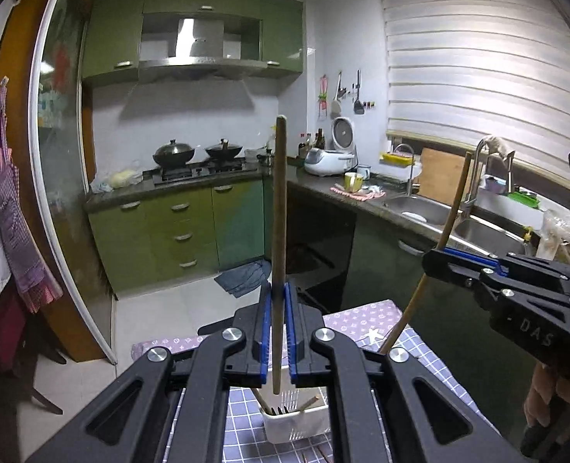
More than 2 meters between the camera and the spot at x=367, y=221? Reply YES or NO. NO
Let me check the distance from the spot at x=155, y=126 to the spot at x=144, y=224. about 0.85 meters
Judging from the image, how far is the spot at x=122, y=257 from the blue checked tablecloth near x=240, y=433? about 1.52 meters
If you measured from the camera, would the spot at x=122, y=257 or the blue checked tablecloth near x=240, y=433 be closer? the blue checked tablecloth near x=240, y=433
